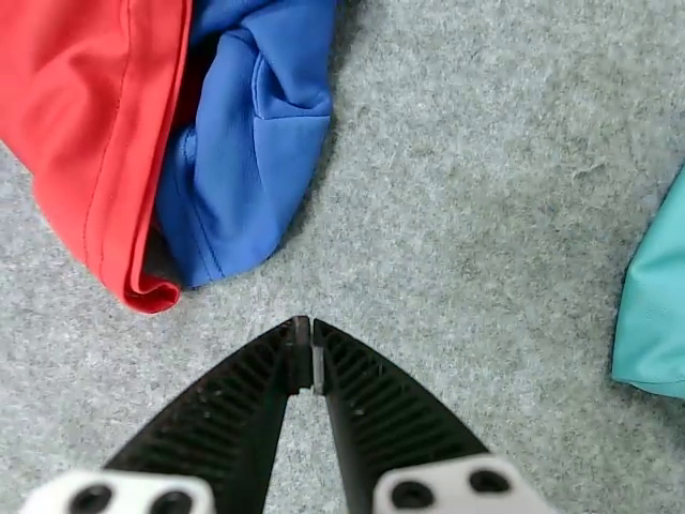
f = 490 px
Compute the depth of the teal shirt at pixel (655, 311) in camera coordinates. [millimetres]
roughly 212 millimetres
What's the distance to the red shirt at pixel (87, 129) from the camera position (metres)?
roughly 0.18 metres
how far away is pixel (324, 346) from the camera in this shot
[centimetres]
roughly 12 centimetres
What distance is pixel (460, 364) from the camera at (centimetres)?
roughly 24 centimetres
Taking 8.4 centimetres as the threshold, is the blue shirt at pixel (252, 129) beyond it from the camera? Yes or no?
yes
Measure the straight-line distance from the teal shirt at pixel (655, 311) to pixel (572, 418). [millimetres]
roughly 65 millimetres
